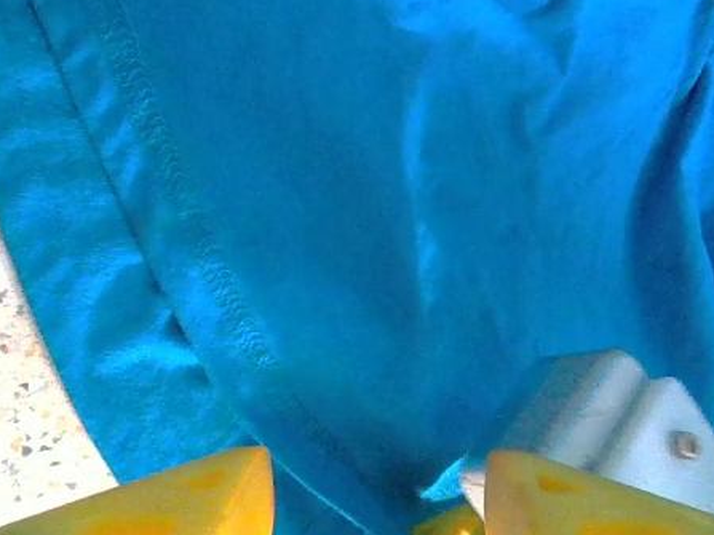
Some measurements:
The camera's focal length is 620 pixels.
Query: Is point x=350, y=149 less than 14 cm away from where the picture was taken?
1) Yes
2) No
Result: 2
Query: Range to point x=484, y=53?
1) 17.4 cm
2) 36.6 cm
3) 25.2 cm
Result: 3
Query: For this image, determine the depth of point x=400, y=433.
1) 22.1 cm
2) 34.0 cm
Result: 1
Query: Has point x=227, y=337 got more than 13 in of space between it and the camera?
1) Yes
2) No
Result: 2
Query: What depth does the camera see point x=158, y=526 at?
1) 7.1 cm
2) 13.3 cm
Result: 1
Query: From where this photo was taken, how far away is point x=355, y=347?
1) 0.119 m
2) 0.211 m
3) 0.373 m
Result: 2
